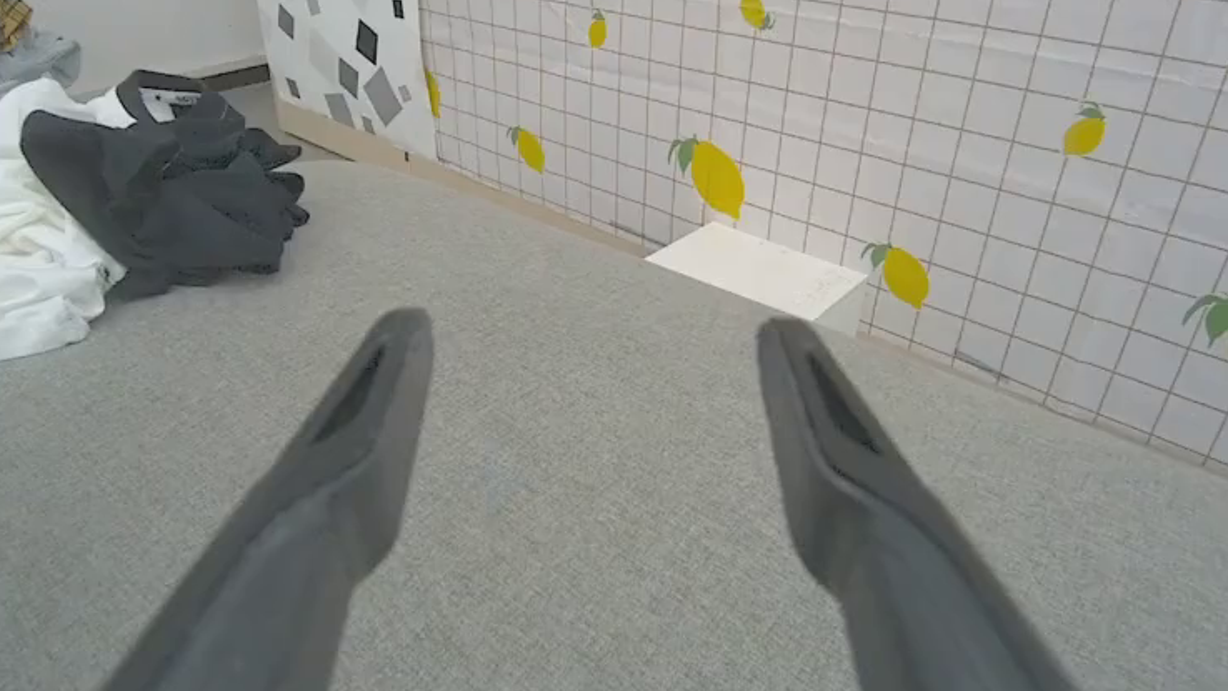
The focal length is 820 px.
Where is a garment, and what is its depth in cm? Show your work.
Location: (49, 230)
Endpoints: (8, 358), (14, 88)
Apparent span = sqrt((14 - 8)^2 + (358 - 88)^2) = 270 px
Physical span ≈ 15.1 cm
Depth = focal length * physical span / apparent span = 820 * 15.1 / 270 = 45.9 cm
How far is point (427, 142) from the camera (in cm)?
138.1
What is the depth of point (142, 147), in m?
0.44
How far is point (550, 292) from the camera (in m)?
0.46
